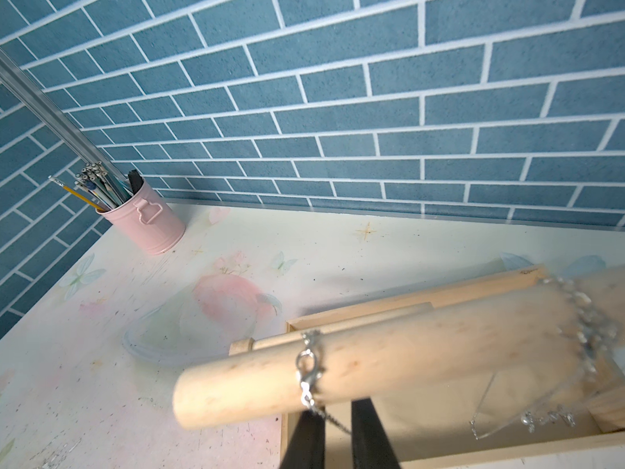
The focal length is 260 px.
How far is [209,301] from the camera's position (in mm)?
445

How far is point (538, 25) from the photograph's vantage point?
231mm

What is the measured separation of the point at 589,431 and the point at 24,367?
783 millimetres

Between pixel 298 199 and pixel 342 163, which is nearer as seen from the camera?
pixel 342 163

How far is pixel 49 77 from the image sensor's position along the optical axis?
0.555m

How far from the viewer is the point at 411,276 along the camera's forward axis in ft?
1.179

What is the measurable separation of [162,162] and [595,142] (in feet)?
2.434

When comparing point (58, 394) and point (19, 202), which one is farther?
point (19, 202)

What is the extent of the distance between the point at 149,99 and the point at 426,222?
1.700 feet

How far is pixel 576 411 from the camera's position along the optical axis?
0.699 feet

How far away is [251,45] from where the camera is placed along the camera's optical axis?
0.352m

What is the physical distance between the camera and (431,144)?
13.71 inches

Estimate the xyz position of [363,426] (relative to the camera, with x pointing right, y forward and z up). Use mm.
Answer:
(14, 69, -49)

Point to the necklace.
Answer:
(309,376)

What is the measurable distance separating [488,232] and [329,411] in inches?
12.11

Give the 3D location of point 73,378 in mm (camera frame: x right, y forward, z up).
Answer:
(-371, 431, -209)

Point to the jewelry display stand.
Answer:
[438, 354]

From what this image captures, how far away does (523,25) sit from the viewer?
235mm

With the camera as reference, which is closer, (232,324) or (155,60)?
(232,324)
